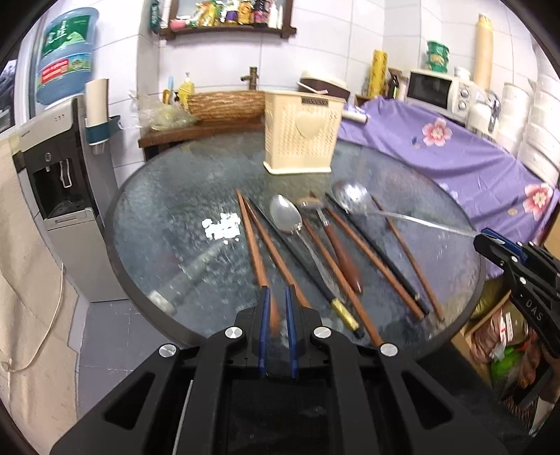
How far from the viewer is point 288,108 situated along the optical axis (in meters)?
0.33

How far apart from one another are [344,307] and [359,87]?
163.2 cm

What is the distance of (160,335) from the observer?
740 millimetres

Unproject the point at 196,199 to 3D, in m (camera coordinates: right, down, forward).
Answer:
(-0.130, -0.045, 0.318)

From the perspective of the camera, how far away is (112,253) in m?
0.21

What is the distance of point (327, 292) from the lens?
190 millimetres

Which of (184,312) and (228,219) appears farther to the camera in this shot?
(228,219)

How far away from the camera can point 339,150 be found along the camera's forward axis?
60.6 cm

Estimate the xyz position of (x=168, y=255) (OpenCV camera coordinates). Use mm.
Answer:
(-125, 30, 218)

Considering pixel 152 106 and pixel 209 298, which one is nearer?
pixel 209 298

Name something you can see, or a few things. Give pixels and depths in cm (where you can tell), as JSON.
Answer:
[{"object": "wooden chopstick", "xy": [253, 241], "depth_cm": 24.3}, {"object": "cream perforated plastic utensil holder", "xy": [301, 134], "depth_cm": 37.3}, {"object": "round textured glass table", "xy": [168, 216]}]

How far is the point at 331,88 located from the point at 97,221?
129.7 cm

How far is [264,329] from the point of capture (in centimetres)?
8.5

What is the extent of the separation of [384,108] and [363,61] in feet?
1.64

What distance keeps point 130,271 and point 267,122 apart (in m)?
0.34

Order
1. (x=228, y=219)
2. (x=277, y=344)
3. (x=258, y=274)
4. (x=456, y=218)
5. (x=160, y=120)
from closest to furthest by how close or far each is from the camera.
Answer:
(x=277, y=344) < (x=258, y=274) < (x=228, y=219) < (x=456, y=218) < (x=160, y=120)

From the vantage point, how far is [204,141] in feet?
1.99

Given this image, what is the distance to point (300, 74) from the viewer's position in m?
1.12
